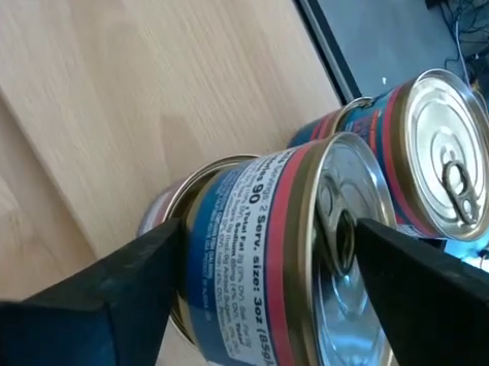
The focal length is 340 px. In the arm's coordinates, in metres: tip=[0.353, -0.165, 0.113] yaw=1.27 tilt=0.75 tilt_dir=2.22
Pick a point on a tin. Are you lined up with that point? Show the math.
Tin: pixel (290, 253)
Going straight down, the gripper lands at: (270, 236)
Offset right in the picture ≈ -0.014 m (as if seen from straight overhead; perspective puts the point's pixel right of the landing spot)
Offset up in the picture ≈ -0.005 m
Picture right, in the arm's axes = (cos(yaw), sin(yaw)) = (cos(1.27), sin(1.27)) = (0.296, 0.955)
Picture up, in the arm's axes = (-sin(yaw), cos(yaw)) = (-0.955, 0.296)
Move = offset right × picture right + offset up × picture up = -0.014 × (0.296, 0.955) + (-0.005) × (-0.955, 0.296) = (0.001, -0.015) m
Target = tip + move = (0.353, -0.165) + (0.001, -0.015) = (0.354, -0.180) m
Length of the move = √(0.001² + (-0.015)²) = 0.015 m
Lined up (within 0.02 m)? 0.015 < 0.02, so yes
